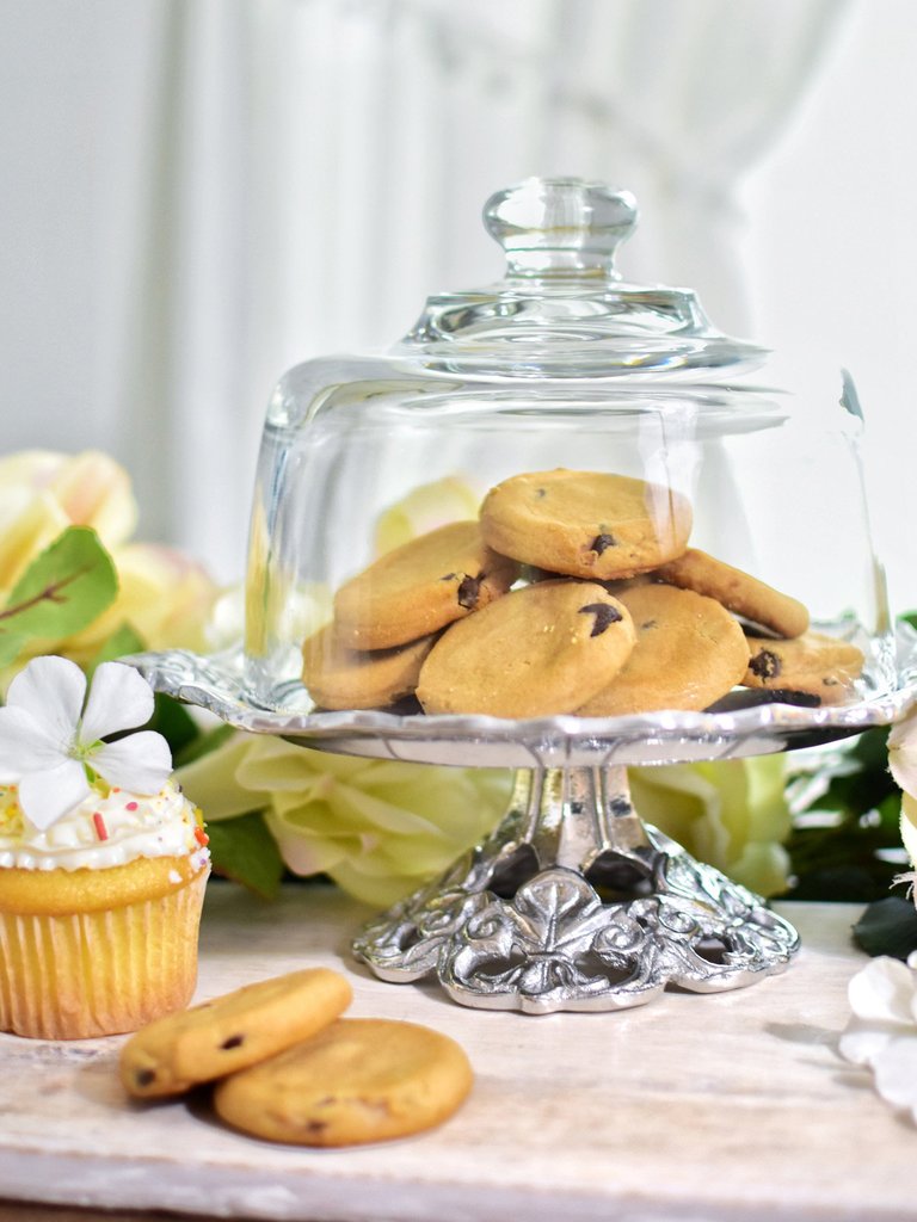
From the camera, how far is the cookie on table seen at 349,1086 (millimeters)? 518 millimeters.
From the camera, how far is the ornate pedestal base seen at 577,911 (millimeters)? 611 millimeters.
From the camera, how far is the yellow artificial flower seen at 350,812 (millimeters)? 665 millimeters.
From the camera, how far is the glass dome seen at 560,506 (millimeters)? 598 millimeters.
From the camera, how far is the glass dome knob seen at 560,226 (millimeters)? 642 millimeters.
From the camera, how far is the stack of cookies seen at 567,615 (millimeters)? 577 millimeters.
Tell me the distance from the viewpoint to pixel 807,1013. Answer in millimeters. 588 millimeters.
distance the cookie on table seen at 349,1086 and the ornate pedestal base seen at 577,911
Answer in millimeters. 113 millimeters.
